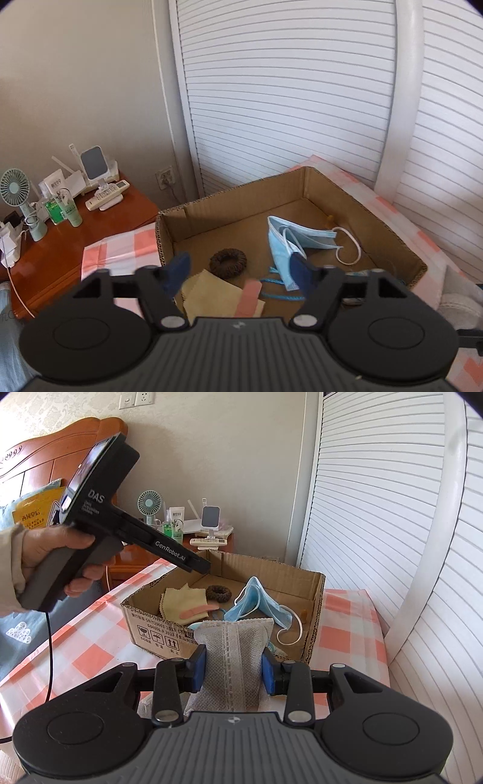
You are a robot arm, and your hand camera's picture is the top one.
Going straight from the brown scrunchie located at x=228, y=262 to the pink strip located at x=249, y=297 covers 5.8 centimeters.
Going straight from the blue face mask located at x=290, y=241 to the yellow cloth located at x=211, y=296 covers 11.0 centimeters.
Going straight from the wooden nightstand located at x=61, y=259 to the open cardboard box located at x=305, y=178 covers 53.7 centimeters.
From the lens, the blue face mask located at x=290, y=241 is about 25.7 centimeters away.
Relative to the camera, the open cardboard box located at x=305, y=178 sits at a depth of 36.0 centimeters.
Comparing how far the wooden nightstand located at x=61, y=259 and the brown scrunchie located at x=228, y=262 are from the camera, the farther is the wooden nightstand.
